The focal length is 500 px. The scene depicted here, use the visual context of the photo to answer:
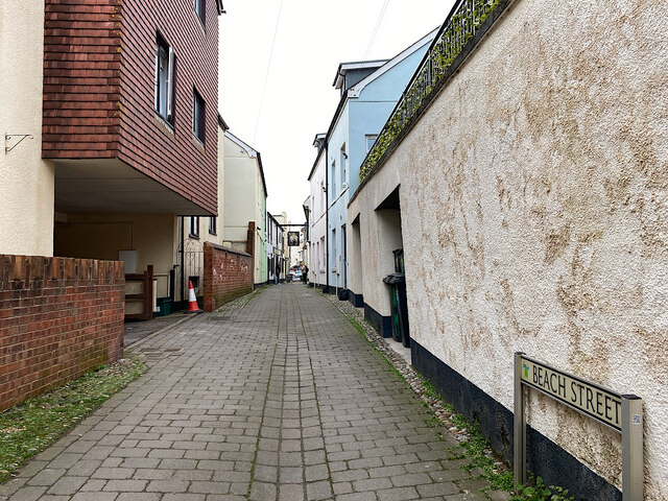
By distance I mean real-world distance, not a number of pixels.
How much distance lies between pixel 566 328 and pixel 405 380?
3.55 metres

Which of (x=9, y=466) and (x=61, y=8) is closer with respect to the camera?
(x=9, y=466)

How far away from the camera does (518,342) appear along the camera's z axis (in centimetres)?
317

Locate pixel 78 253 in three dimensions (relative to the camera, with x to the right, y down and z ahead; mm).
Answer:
(-6264, 64, 12195)

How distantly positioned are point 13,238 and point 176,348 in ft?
9.16

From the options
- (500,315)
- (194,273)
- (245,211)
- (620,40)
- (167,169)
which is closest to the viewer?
(620,40)

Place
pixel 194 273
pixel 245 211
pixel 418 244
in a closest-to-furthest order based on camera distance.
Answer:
1. pixel 418 244
2. pixel 194 273
3. pixel 245 211

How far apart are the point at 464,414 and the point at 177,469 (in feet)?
7.76

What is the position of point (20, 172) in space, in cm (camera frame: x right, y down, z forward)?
(-401, -100, 636)

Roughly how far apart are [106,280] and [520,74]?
5520 millimetres

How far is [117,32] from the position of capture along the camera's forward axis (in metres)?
6.96

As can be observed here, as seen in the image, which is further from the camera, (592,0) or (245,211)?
(245,211)

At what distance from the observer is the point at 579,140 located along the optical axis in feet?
7.89

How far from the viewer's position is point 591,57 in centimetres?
230

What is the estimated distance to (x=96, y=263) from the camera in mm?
6168

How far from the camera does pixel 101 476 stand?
127 inches

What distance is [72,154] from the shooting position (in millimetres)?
6875

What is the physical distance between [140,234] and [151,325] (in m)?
3.06

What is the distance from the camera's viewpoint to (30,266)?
4641 millimetres

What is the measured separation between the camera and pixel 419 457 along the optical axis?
3.66 meters

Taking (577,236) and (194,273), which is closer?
(577,236)

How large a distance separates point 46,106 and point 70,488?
18.7ft

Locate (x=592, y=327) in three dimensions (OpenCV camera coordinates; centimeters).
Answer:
(122, 36, 234)
